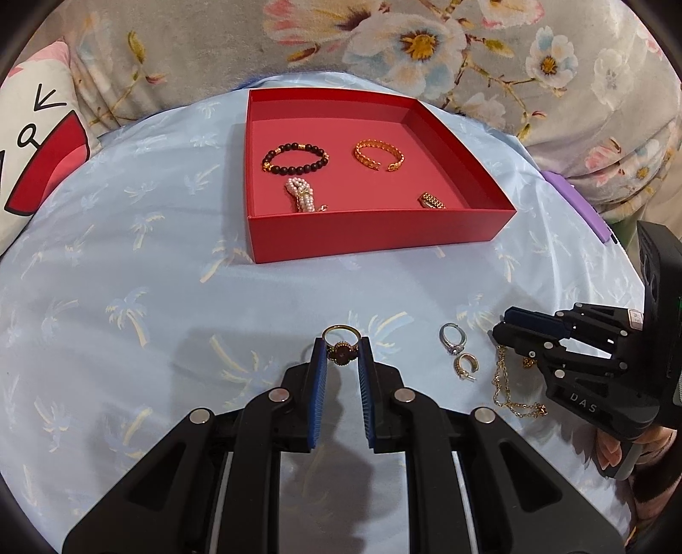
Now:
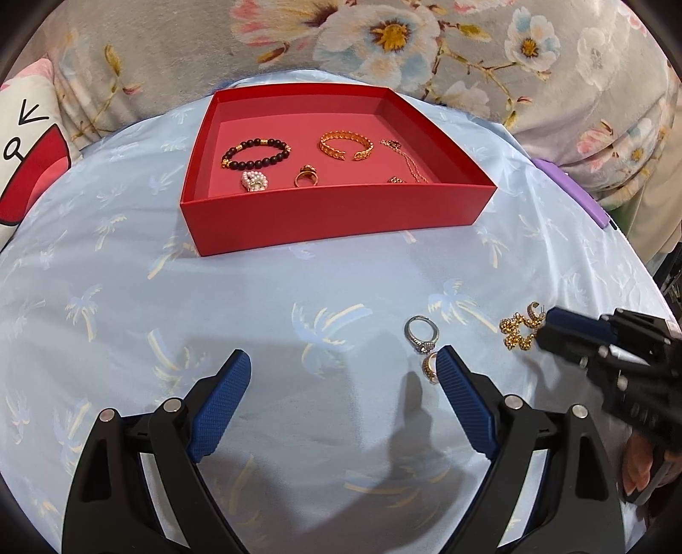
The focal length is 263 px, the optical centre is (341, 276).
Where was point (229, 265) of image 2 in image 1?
[284, 273]
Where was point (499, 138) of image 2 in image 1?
[513, 151]
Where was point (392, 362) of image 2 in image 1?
[431, 361]
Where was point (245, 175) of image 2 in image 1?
[290, 182]
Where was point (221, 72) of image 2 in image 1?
[249, 67]
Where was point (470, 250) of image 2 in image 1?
[489, 265]
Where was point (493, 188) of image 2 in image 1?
[513, 211]
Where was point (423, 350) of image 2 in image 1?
[454, 352]
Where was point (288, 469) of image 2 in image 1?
[353, 453]
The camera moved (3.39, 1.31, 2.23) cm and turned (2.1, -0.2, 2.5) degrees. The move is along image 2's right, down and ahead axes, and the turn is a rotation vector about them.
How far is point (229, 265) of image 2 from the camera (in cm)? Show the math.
Match in image 1: (284, 273)
Lens distortion: too large to triangulate
Estimated depth ≈ 15.9 cm
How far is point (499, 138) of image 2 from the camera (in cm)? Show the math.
Match in image 1: (513, 151)
Lens distortion: too large to triangulate
Estimated depth ≈ 39.8 cm
